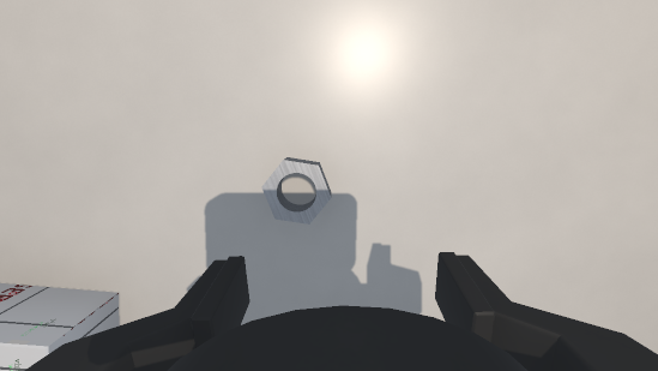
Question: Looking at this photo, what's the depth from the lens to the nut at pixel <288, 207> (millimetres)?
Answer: 179 mm

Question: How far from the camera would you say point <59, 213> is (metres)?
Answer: 0.193 m

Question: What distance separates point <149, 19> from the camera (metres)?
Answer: 0.175 m

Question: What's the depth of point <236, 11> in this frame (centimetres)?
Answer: 17.3 cm

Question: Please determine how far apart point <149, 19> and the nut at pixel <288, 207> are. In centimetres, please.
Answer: 12.3 cm

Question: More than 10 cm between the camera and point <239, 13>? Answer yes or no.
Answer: yes

